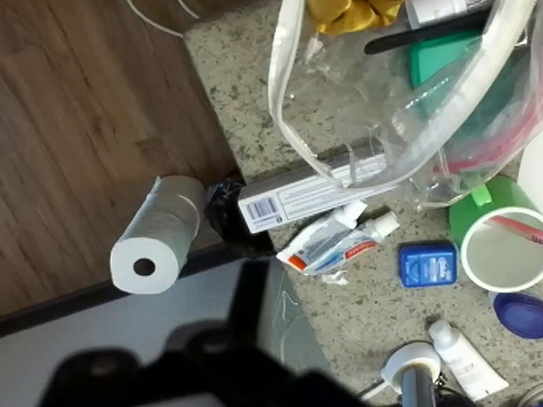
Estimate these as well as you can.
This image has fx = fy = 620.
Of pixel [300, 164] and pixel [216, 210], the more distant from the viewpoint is pixel [216, 210].
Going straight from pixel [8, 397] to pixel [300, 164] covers 1.07 m.
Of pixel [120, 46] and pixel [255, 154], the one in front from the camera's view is pixel [255, 154].
